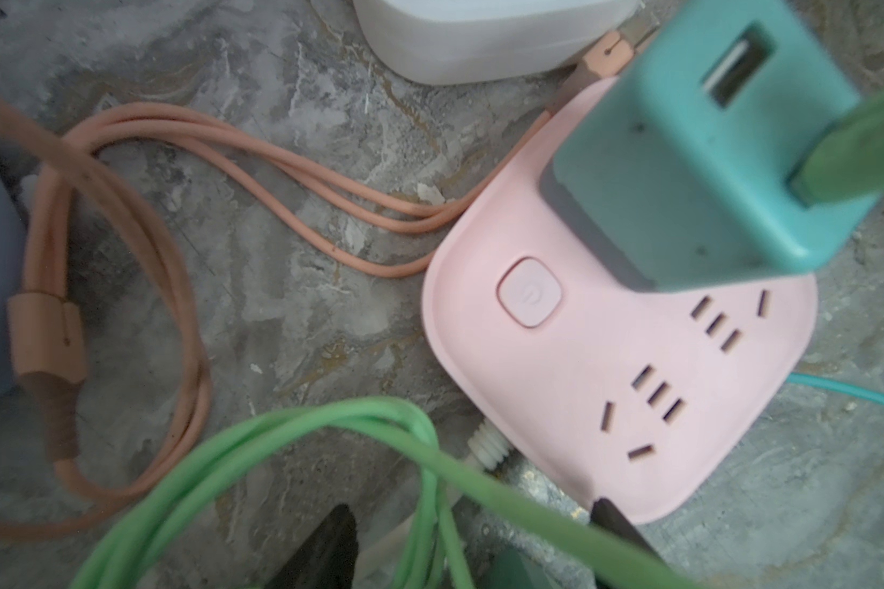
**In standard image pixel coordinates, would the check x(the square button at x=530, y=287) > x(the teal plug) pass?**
No.

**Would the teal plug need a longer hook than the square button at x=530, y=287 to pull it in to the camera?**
No.

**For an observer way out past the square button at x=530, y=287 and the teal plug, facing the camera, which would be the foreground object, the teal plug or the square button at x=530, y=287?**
The square button.

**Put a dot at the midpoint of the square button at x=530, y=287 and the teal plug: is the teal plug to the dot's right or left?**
Right.

